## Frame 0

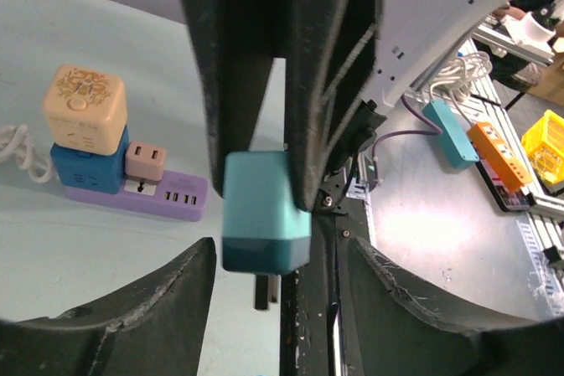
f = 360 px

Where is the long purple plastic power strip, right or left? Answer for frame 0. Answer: left
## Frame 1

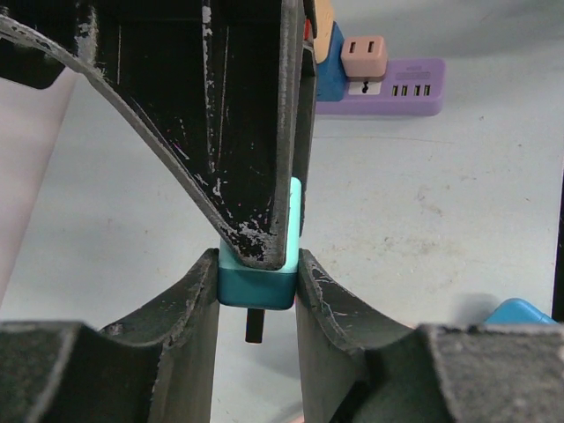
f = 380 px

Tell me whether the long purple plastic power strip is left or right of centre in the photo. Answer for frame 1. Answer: right
